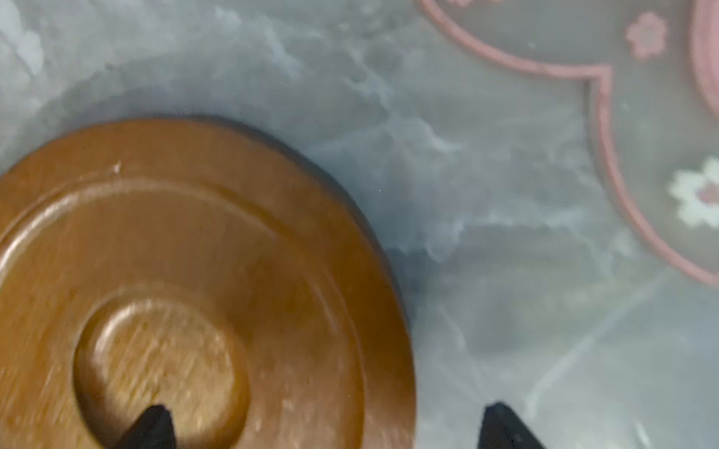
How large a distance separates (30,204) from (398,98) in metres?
0.081

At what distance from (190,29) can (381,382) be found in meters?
0.081

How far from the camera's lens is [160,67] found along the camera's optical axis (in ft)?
0.343

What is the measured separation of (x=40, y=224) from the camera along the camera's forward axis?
0.105m

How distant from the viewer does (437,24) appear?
0.101m

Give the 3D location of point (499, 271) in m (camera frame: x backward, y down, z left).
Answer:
(-0.113, 0.009, -0.029)

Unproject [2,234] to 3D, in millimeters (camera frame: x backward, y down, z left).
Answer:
(-105, 2, 77)

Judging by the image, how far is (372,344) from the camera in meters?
0.107

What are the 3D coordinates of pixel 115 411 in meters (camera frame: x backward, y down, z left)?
(-0.117, 0.039, 0.055)

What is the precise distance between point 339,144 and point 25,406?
0.295ft

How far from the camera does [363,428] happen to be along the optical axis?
0.111 m

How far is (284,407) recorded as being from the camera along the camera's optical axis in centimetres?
11.3

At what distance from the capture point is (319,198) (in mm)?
100

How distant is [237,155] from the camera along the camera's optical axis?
0.099 m

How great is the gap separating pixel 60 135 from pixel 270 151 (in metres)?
0.045

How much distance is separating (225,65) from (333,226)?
0.040 m

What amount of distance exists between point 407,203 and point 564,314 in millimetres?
40

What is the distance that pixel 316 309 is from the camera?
10.6 cm
